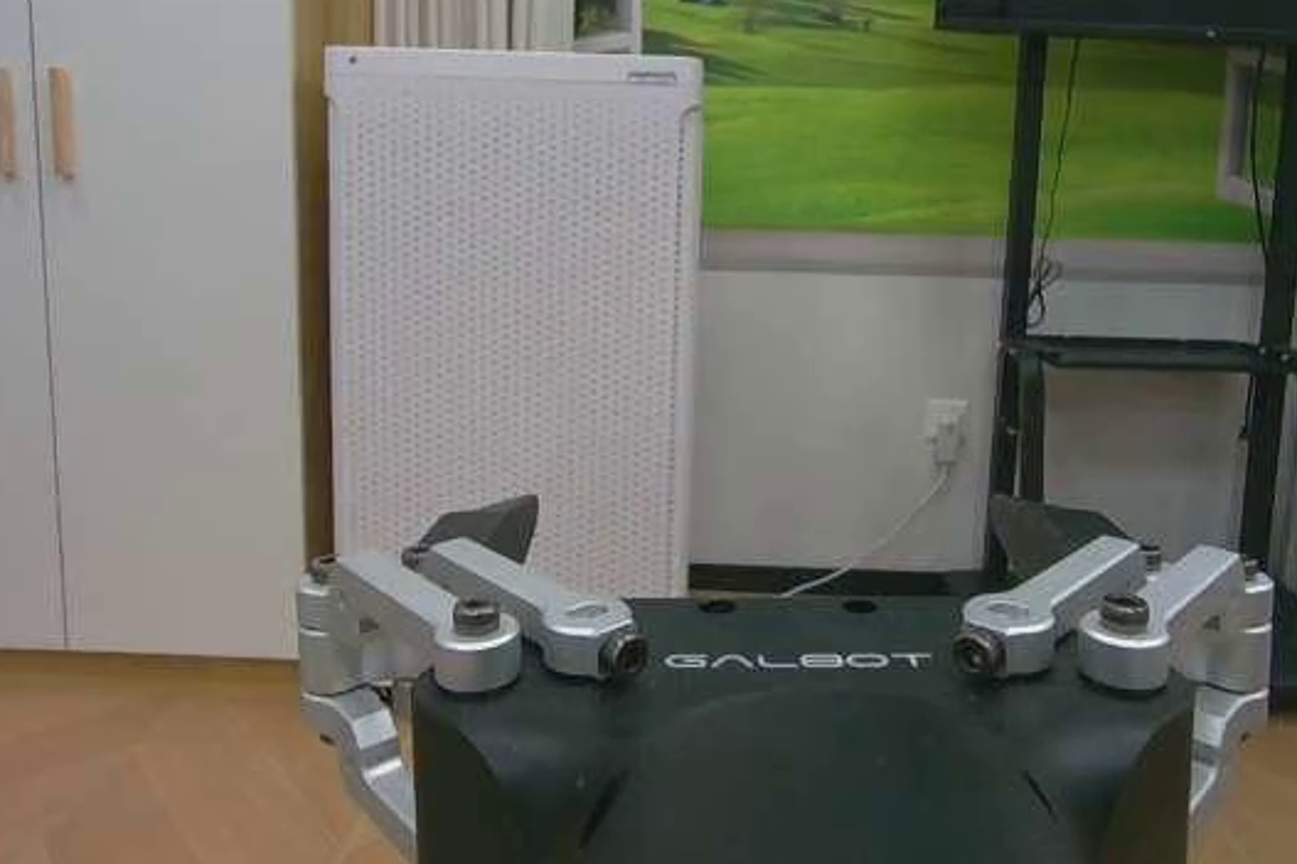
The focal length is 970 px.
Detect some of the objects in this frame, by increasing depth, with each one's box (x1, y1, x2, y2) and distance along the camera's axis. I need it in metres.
- white perforated panel: [327, 49, 701, 596], 1.461 m
- white power plug: [923, 399, 970, 473], 2.011 m

